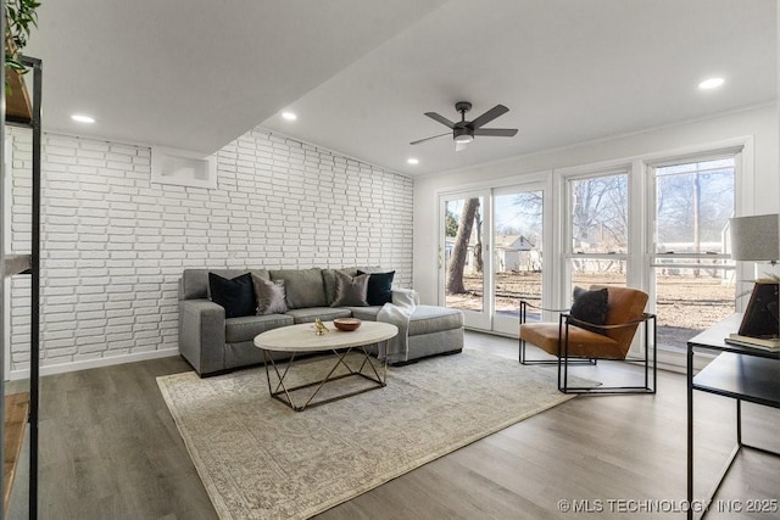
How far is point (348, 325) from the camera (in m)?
3.119
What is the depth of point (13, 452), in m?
1.231
